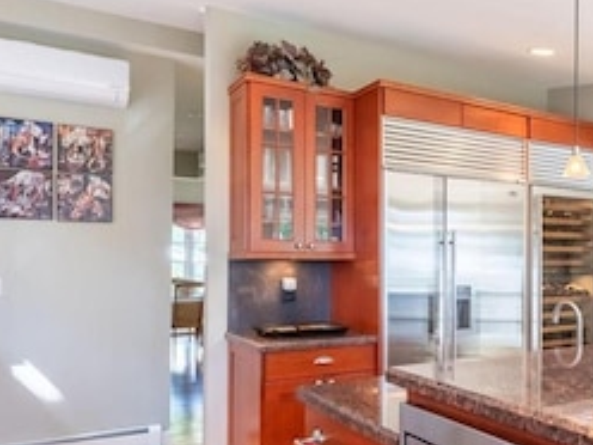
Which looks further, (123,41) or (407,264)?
(123,41)

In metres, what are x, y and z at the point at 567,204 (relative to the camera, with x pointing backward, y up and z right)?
(-4.14, 0.13, 1.87)

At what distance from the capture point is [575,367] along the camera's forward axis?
1553 millimetres

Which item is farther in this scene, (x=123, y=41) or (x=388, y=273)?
(x=123, y=41)

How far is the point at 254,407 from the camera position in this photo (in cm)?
337

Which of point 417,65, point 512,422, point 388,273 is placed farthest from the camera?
point 417,65

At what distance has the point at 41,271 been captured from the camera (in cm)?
444

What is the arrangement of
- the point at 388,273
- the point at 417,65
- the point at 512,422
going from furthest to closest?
1. the point at 417,65
2. the point at 388,273
3. the point at 512,422

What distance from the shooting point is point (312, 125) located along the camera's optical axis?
3.87 meters

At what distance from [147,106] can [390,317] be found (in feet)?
7.35

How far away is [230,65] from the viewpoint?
3.98 metres

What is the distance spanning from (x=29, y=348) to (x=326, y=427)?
301cm

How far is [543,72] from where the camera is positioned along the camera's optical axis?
4.36 meters

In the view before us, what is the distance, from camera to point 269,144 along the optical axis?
3.77 meters

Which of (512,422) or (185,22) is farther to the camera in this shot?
(185,22)

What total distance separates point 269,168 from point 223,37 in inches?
31.9

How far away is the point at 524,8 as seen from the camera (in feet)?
10.5

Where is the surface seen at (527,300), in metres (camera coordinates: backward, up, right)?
(-3.90, -0.50, 1.49)

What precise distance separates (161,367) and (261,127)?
1.89 m

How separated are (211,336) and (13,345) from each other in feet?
4.28

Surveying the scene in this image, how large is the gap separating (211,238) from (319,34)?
1406mm

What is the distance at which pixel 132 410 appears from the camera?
4.57 meters

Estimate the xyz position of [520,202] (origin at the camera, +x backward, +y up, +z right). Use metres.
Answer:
(-3.96, 0.14, 1.45)
